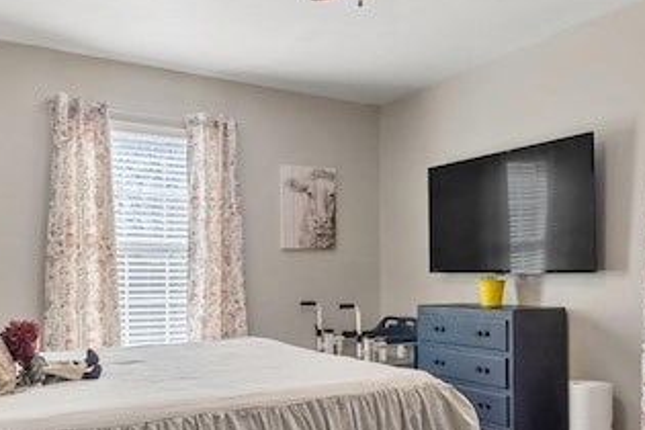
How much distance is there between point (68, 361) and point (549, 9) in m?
3.04

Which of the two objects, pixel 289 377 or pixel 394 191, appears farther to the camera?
pixel 394 191

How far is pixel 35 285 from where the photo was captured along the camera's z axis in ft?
12.3

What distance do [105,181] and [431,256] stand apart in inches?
90.7

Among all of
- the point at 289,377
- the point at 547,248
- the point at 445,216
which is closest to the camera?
the point at 289,377

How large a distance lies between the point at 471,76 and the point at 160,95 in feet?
7.01

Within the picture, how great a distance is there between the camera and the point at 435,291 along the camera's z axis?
15.2ft

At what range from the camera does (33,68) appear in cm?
388

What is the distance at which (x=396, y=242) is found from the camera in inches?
199

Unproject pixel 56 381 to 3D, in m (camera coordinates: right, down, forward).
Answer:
(-0.95, 0.60, 2.11)

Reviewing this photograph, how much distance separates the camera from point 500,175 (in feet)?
13.2

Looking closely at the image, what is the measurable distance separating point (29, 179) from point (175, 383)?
93.4 inches

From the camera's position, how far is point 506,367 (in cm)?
341

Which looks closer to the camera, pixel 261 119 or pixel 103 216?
pixel 103 216

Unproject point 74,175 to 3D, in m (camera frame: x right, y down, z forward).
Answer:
(-1.55, -0.24, 3.86)

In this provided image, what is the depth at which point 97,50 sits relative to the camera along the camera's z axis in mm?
3984

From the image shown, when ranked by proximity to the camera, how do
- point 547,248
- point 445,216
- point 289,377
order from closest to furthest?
point 289,377, point 547,248, point 445,216

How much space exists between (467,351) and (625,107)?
1.57 metres

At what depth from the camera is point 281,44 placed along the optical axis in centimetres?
395

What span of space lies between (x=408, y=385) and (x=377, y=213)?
3.20 m

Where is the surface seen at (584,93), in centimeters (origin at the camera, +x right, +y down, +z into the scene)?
(147, -67, 370)

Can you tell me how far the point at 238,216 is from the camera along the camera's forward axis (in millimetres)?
4443

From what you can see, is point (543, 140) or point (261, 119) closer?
point (543, 140)
